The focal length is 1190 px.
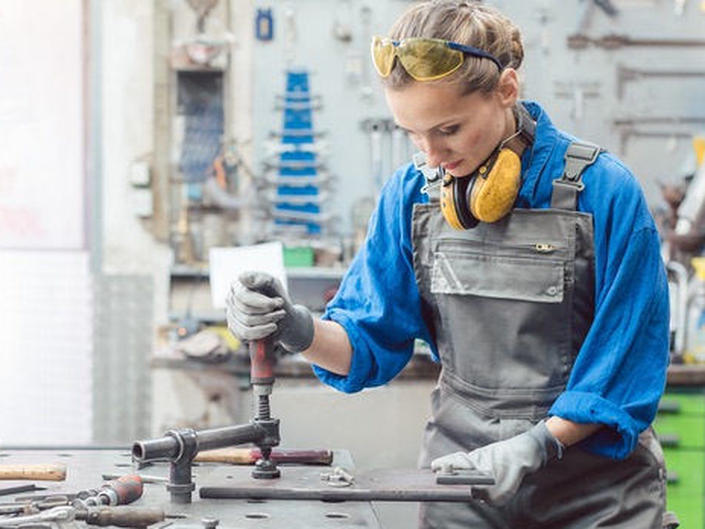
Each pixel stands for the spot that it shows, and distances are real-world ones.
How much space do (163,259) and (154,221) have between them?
0.14m

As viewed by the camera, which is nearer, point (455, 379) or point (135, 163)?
point (455, 379)

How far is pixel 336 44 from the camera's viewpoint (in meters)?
4.22

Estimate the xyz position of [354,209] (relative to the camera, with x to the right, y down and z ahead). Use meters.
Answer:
(0.01, -0.20, 4.22)

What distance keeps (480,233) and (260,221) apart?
2.43 meters

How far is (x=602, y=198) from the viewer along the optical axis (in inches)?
68.5

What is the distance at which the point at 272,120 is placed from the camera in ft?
13.9

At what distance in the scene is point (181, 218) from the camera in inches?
165

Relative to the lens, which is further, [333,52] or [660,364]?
[333,52]

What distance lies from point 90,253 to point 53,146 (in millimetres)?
445

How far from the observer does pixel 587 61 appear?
13.9ft

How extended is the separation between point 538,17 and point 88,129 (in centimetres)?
167

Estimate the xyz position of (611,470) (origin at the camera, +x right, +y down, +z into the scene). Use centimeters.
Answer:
(39, 31, 176)

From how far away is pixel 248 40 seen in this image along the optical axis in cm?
424

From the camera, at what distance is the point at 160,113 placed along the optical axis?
4215 mm

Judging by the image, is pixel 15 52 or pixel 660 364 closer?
pixel 660 364

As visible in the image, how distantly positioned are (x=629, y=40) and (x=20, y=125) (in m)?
2.24

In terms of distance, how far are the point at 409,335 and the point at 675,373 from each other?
186cm

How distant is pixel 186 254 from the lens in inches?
163

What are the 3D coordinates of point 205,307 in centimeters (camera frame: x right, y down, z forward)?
(-52, 15, 423)

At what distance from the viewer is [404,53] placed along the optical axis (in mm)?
1649
